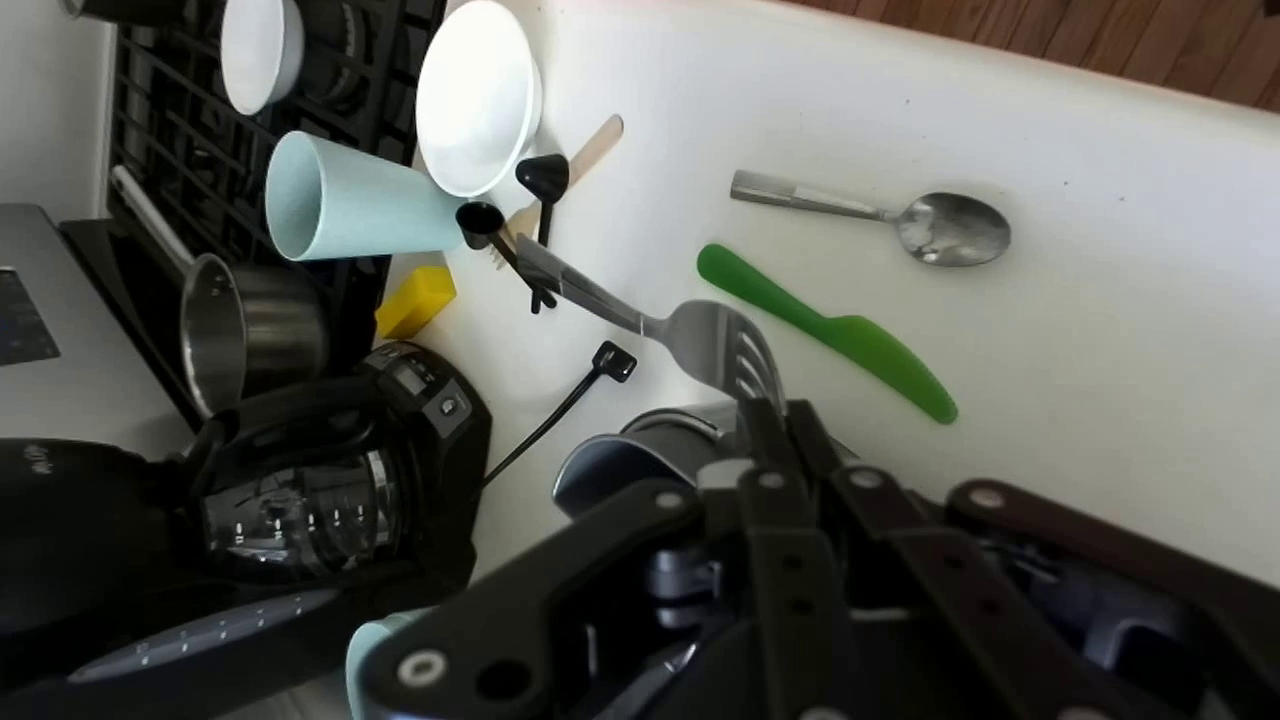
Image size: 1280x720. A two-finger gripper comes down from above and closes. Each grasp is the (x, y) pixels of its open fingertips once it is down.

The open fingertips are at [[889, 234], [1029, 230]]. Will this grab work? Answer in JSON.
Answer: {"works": true}

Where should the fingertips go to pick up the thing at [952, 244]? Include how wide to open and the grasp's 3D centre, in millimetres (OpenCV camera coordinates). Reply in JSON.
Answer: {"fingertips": [[926, 288], [984, 176]], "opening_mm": 57, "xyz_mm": [146, -62, 348]}

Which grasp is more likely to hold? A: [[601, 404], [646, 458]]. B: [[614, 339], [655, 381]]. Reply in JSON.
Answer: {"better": "B", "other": "misses"}

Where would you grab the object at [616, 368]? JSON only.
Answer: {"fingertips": [[615, 321], [649, 403]]}

